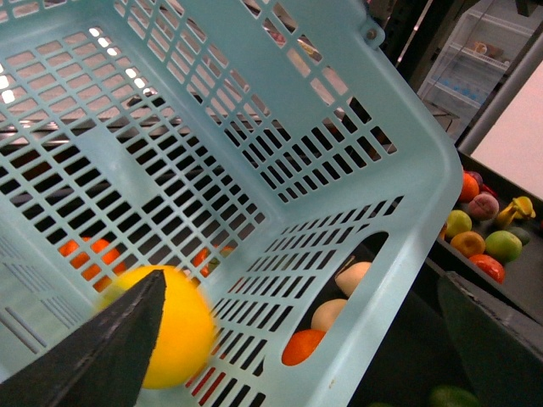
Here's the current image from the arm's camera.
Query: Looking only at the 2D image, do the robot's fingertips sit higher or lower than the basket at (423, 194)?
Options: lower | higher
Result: lower
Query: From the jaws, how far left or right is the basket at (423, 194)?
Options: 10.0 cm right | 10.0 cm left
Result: 10.0 cm right
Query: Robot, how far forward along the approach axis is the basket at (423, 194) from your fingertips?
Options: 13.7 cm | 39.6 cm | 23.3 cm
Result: 13.7 cm
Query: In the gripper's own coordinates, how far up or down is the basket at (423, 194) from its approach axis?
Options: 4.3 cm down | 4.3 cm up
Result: 4.3 cm down
